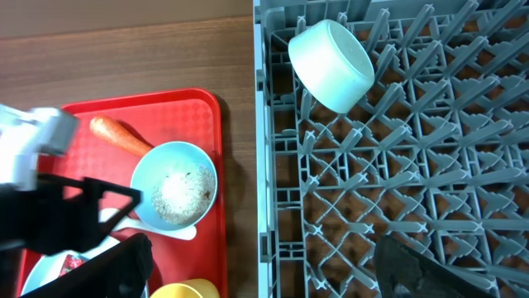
Compute the distance from the fingertips to the carrot. (Unit: cm) Number only. -> 38.5
How far must I translate sideways so my jaws align with the red tray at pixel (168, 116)? (Unit: cm) Number only. Use signs: + is left. -> +15.3
What lateral correction lines the TCP up with the bowl at pixel (173, 152)? (Unit: cm) Number only. Positive means left. -> +12.7
How far is the bowl at pixel (173, 152) from where the picture was taken? (Unit: cm) Number only. -> 38.2
What is the remaining forward travel for the fingers to reach the white spoon? (Unit: cm) Number only. -> 21.8
